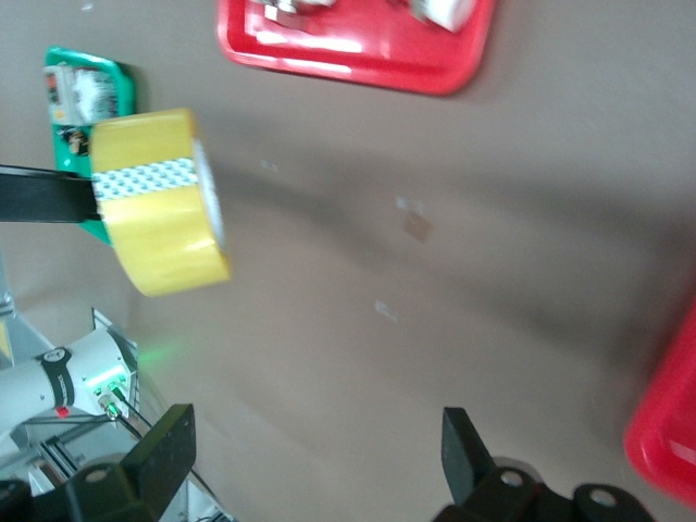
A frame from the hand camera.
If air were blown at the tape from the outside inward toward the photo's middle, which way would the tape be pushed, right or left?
right
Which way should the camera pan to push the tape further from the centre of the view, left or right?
right
